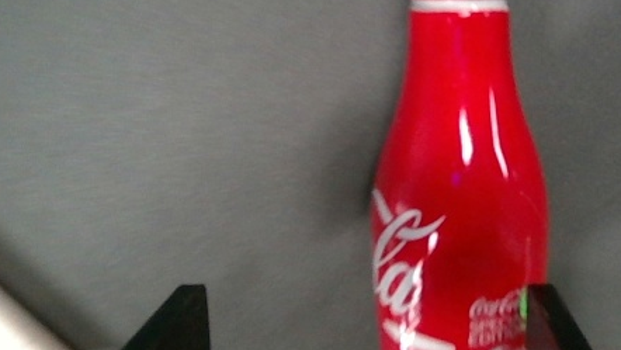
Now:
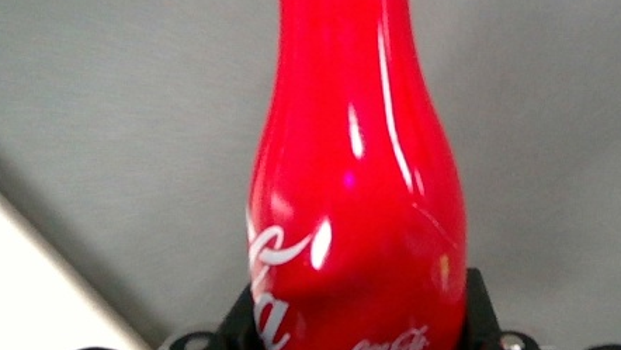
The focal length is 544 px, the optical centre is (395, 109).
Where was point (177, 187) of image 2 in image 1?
[122, 179]
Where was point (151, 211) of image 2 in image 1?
[91, 212]
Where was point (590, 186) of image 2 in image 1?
out of view
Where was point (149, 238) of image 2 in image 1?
[93, 247]
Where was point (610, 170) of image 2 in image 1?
out of view
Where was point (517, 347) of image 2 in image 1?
on the gripper
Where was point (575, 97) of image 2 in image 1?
out of view
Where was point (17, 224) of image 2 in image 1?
out of view
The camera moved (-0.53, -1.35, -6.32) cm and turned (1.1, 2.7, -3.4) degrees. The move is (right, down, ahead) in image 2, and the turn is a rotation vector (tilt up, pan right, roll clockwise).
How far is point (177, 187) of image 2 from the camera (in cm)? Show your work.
In image 1: (122, 179)
Lens distortion: small
Without the rotation = (122, 179) rotated by (-1.1, -2.7, 3.4) degrees = (84, 174)
Disparity in x = 84 - 177 = -93 px
Pixels from centre = 84 - 395 = -311 px
Depth = (focal length · move right - pixels from centre · move ahead) / disparity = (544 · (-0.53) - (-311) · (-6.32)) / (-93) = (-288.32 - 1965.52) / (-93) = -2253.84 / (-93) = 24.2 cm
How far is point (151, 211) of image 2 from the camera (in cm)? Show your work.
In image 1: (91, 212)
Lens distortion: small
Without the rotation = (91, 212) rotated by (-1.1, -2.7, 3.4) degrees = (49, 206)
Disparity in x = 49 - 151 = -102 px
Pixels from centre = 49 - 395 = -346 px
Depth = (focal length · move right - pixels from centre · move ahead) / disparity = (544 · (-0.53) - (-346) · (-6.32)) / (-102) = (-288.32 - 2186.72) / (-102) = -2475.04 / (-102) = 24.3 cm
